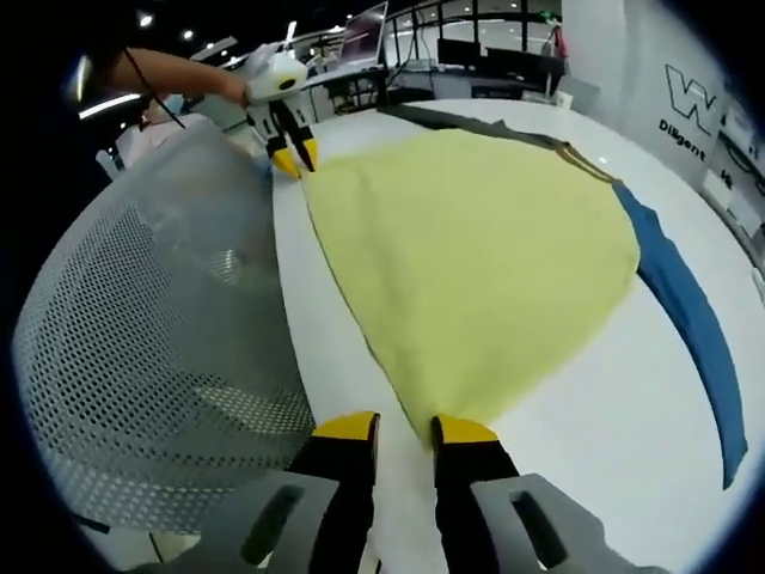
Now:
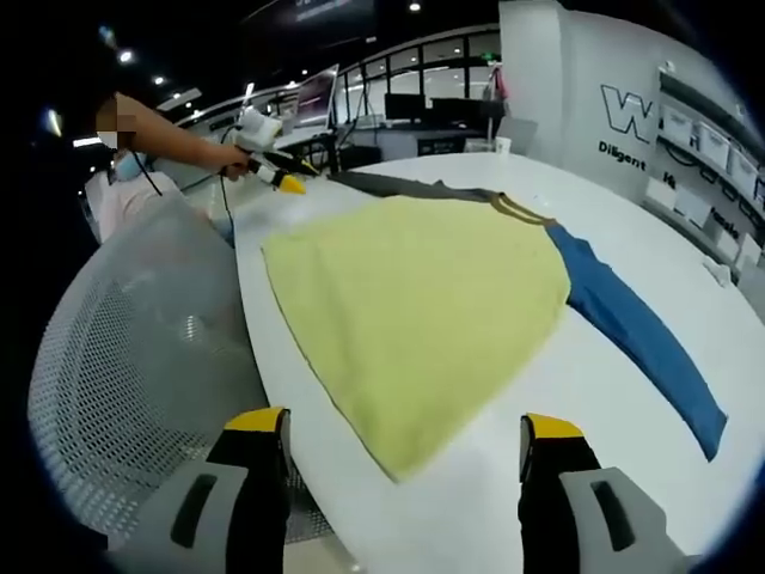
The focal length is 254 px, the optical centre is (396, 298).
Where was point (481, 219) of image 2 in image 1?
[544, 166]
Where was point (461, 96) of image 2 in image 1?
[519, 49]
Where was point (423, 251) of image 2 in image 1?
[485, 187]
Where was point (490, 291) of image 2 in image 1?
[559, 240]
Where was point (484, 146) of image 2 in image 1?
[542, 100]
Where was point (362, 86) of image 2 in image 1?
[412, 32]
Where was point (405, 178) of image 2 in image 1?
[463, 115]
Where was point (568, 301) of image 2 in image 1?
[638, 270]
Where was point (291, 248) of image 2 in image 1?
[334, 174]
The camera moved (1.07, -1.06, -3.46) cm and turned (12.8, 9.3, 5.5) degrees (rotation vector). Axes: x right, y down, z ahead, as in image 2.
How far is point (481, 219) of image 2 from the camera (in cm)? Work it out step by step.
Match in image 1: (544, 166)
Lens distortion: too large to triangulate
Depth: about 38.0 cm
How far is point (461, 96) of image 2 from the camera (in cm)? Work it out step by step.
Match in image 1: (519, 49)
Lens distortion: too large to triangulate
Depth: about 284.4 cm
